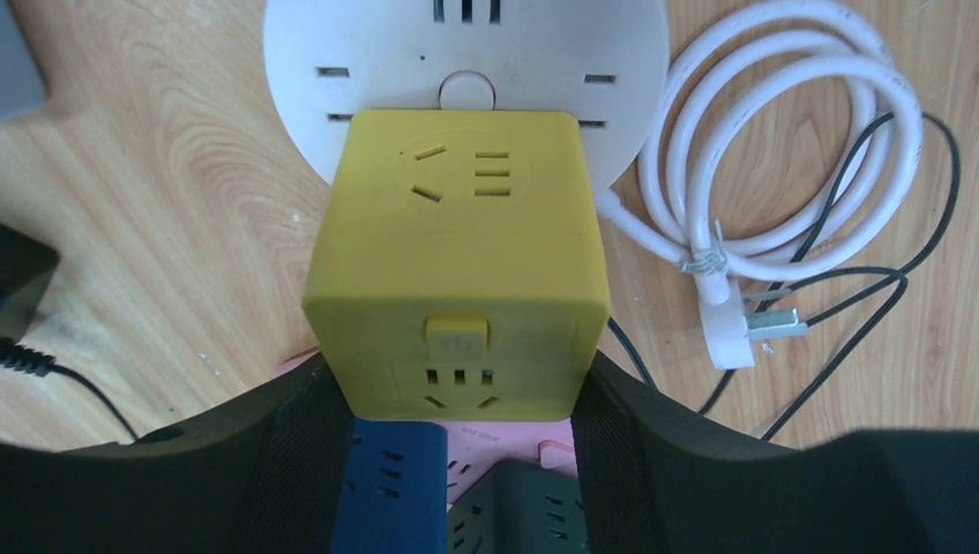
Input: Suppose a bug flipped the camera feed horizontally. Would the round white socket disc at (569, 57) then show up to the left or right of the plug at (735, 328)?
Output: Right
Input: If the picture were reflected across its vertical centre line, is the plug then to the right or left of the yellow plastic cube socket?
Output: Left
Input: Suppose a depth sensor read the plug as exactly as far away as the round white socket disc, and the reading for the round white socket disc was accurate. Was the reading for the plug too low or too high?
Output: Too low
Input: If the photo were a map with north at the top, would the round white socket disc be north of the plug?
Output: Yes
